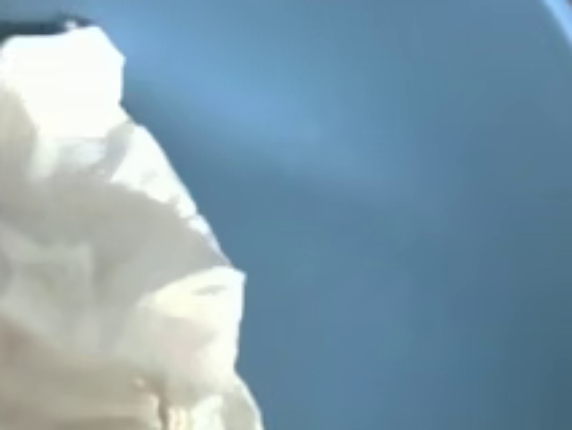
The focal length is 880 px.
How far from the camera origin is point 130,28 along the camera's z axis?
10.6 centimetres

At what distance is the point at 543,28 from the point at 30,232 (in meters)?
0.055

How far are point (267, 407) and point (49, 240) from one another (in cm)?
4.2

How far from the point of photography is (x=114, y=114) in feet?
0.340

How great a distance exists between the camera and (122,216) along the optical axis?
9.4cm

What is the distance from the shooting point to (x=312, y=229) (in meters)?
0.114

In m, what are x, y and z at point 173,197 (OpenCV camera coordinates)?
(-0.013, -0.002, 0.098)

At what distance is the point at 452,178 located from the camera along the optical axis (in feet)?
0.334

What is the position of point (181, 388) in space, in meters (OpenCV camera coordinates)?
(-0.011, 0.018, 0.087)

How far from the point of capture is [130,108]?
0.356ft

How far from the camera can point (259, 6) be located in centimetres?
10.1

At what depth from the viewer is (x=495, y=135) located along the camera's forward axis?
9.7 cm

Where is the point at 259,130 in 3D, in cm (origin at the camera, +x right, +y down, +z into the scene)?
(-0.4, -1.0, 11.1)

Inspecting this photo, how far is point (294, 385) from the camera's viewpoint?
0.117m

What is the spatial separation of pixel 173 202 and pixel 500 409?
4.5cm

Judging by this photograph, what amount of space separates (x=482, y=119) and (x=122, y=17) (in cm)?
4.2
